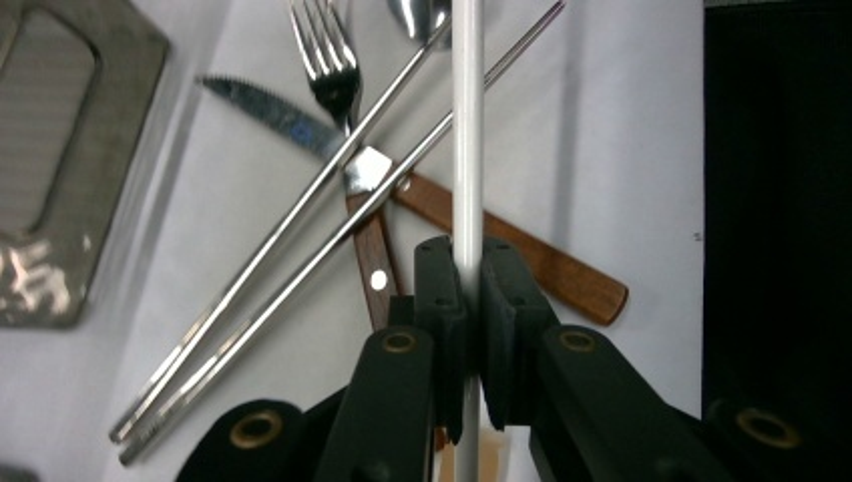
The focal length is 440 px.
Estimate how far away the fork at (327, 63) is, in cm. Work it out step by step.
Actual span ≈ 2.3 cm
Endpoints: (305, 71), (353, 56)
Apparent span = √((353 − 305)² + (71 − 56)²) = 50 px
Depth = focal length × actual span / apparent span = 440 × 2.3 / 50 = 20.2 cm
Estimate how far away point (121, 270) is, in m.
0.192
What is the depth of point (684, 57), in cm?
17.2
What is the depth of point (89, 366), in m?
0.182
